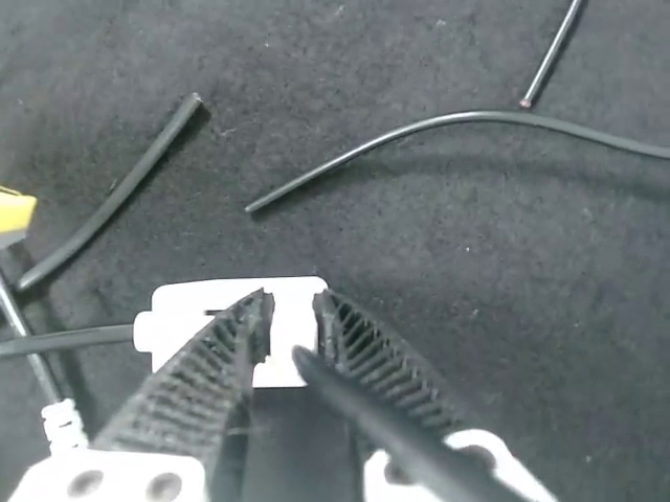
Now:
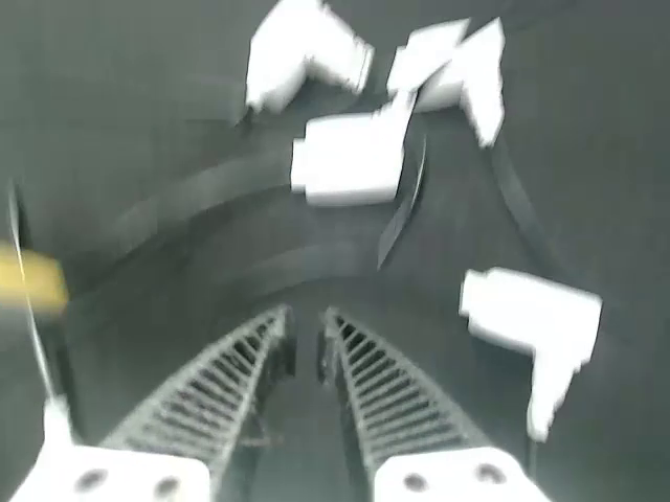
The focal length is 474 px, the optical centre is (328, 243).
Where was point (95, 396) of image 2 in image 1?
[109, 367]
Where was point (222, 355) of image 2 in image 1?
on the gripper
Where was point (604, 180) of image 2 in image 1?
out of view
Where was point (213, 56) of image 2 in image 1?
out of view
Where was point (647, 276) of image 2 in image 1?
out of view
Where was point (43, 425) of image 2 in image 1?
[43, 407]
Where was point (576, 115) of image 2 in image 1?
out of view
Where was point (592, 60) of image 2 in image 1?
out of view
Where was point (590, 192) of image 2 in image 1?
out of view
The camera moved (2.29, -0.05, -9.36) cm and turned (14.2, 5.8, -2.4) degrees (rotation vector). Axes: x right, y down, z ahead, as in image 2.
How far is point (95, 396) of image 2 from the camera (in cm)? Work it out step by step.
Match in image 1: (109, 367)
Lens distortion: small
Corrected for the turn = (109, 367) rotated by (-14.2, -5.8, 2.4) degrees = (11, 504)
Disparity in y = 504 − 396 = 108 px
Pixels from centre = 504 − 243 = 261 px
Depth = (focal length × move down − pixels from centre × move ahead) / disparity = (474 × (-0.05) − 261 × (-9.36)) / 108 = (-23.7 − (-2442.96)) / 108 = 2419.26 / 108 = 22.4 cm
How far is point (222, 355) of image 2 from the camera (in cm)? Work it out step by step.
Match in image 1: it moves with the camera, so can't triangulate
Estimated depth ≈ 10.5 cm
